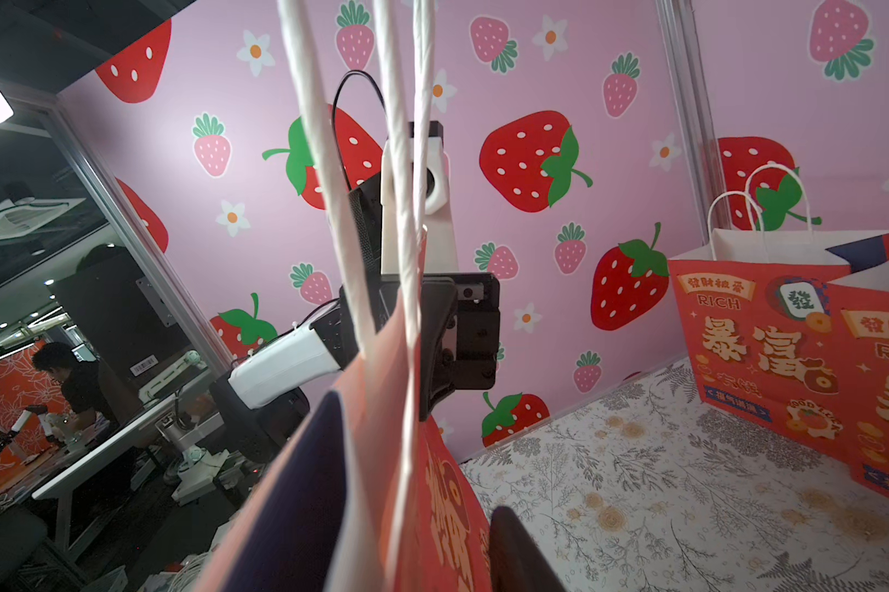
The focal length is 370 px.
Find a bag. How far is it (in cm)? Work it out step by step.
Pixel: (750, 283)
Opposite edges: (741, 416), (793, 231)
Size in the image = √((793 − 741)² + (416 − 231)²) = 192 px
Actual size ≈ 27.8 cm
Distance from the camera = focal length × actual size ÷ size in the image = 370 × 27.8 ÷ 192 = 53.6 cm
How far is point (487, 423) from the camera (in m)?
0.867
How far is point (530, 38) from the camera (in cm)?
64.5
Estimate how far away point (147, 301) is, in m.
0.814
